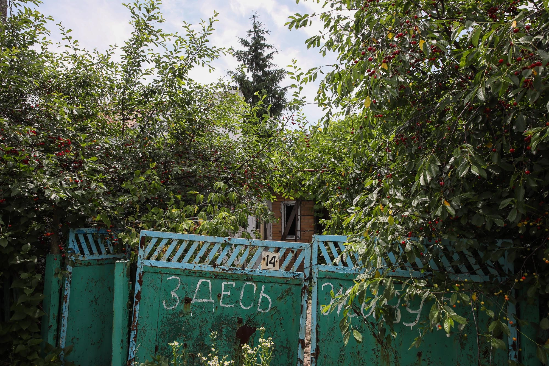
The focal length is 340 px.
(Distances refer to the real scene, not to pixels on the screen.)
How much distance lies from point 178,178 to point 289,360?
223cm

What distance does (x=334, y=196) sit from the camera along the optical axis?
13.6 ft

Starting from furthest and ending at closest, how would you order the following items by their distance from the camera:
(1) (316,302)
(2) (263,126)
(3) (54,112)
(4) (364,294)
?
(2) (263,126)
(3) (54,112)
(1) (316,302)
(4) (364,294)

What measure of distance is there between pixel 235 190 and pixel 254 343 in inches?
59.0

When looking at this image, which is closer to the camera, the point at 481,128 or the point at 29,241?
the point at 481,128

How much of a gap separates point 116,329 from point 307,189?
3.98 m

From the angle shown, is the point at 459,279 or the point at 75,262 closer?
the point at 459,279

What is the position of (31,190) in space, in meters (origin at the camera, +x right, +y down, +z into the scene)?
(-1.83, 0.05, 2.57)

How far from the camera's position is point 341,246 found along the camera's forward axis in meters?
2.46

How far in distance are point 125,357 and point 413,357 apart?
85.5 inches

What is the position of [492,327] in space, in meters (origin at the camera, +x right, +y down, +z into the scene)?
(1.13, 0.75, 1.76)

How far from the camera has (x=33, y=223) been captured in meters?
2.97

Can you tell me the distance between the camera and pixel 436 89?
2.47m

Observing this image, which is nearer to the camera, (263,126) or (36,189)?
(36,189)

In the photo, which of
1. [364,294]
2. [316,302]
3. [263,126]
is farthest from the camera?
[263,126]

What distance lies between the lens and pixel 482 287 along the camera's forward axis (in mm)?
2078

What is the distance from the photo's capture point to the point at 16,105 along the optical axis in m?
3.29

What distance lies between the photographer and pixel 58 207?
296cm

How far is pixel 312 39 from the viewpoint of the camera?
99.1 inches

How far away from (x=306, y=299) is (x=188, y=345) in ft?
3.19

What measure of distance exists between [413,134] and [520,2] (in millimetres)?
1024

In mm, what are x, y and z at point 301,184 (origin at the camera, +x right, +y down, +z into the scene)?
(532, 21, 6613)

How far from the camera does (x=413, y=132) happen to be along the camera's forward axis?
2416 millimetres
